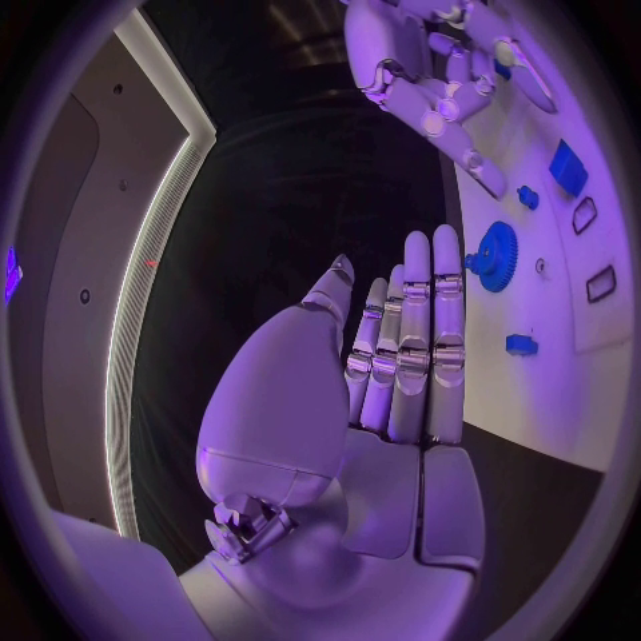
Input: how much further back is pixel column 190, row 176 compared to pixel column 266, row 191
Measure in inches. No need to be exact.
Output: 9 inches
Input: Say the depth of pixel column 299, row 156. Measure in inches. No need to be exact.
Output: 29 inches
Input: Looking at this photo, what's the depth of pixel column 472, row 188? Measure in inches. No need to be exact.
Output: 7 inches
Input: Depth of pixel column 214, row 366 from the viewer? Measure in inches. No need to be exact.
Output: 27 inches
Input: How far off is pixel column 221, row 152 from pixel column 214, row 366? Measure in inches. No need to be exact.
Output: 44 inches
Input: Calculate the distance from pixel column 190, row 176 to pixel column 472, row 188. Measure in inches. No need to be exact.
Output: 63 inches
